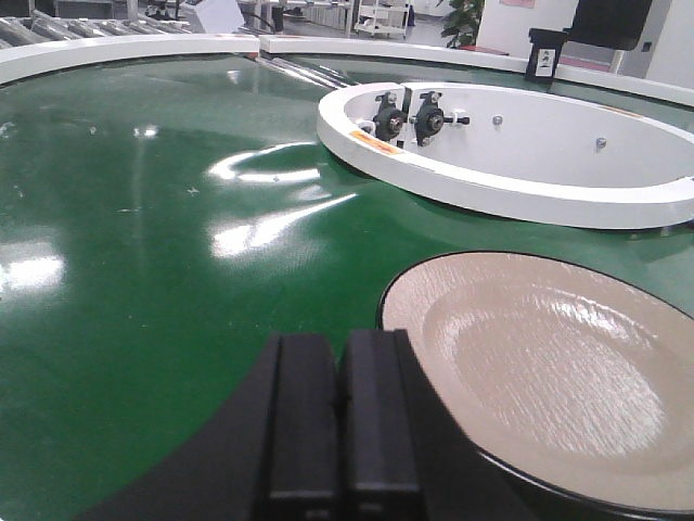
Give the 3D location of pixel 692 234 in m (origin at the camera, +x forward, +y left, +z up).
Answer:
(0.598, -0.397, 0.003)

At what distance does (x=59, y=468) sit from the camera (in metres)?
0.252

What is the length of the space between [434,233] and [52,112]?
0.552 meters

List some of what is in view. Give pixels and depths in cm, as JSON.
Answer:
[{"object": "disk", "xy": [553, 369], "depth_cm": 32.1}]

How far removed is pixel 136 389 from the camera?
0.301 m

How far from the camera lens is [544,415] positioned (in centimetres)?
28.9

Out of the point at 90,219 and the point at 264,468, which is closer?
the point at 264,468

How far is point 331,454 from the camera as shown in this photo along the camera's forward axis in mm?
84

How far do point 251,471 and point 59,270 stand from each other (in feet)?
1.228

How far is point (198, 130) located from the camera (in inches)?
29.03

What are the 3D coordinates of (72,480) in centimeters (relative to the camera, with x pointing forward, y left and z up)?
(24.8, 12.0, -11.2)

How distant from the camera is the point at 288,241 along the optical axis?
1.565 ft

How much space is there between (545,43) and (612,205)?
0.959 meters

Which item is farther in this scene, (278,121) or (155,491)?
(278,121)

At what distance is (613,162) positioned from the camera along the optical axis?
0.975m

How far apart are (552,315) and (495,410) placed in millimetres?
103

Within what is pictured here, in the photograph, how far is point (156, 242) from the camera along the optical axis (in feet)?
1.473

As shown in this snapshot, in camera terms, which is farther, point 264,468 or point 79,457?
point 79,457
